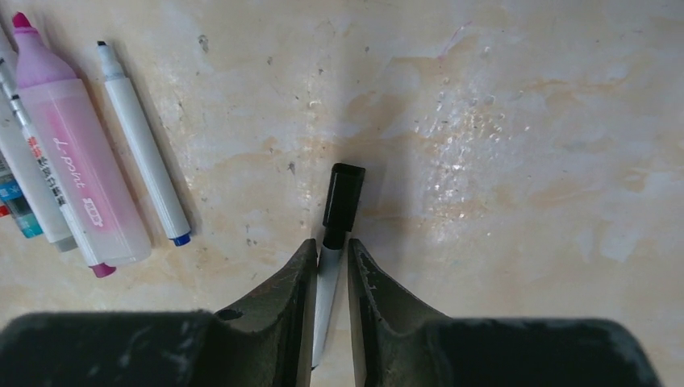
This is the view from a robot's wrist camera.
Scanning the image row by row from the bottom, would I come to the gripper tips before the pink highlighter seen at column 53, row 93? Yes.
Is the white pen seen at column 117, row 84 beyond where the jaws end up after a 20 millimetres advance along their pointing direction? Yes.
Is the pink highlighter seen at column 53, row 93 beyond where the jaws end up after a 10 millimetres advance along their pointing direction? Yes.
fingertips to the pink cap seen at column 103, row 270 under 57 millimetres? No.
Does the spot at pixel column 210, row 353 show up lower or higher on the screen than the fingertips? Lower.
